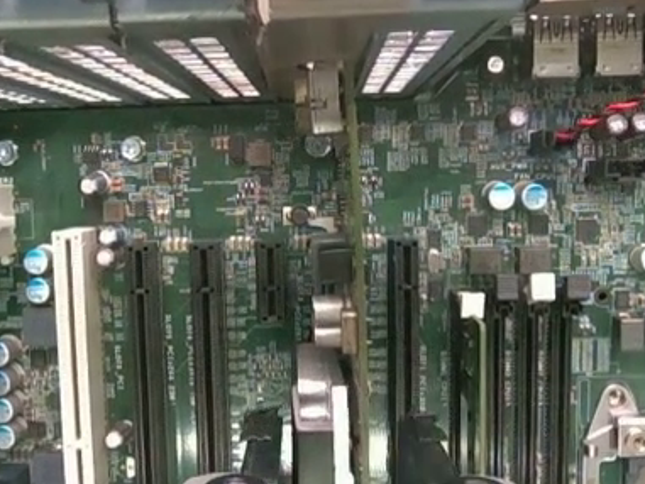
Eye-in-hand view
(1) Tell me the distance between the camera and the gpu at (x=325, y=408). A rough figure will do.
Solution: 14 cm
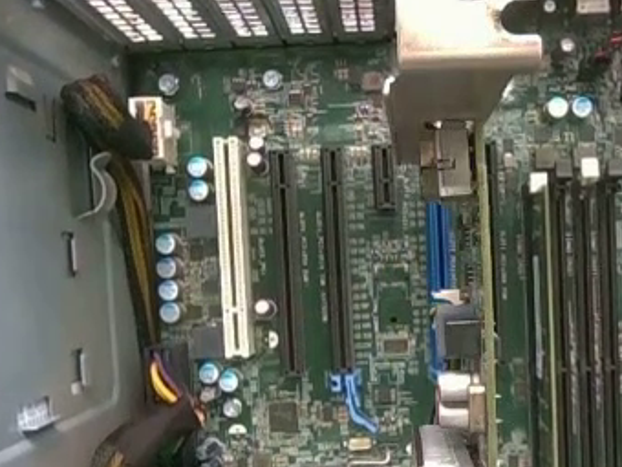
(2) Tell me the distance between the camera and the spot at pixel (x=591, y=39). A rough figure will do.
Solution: 29 cm
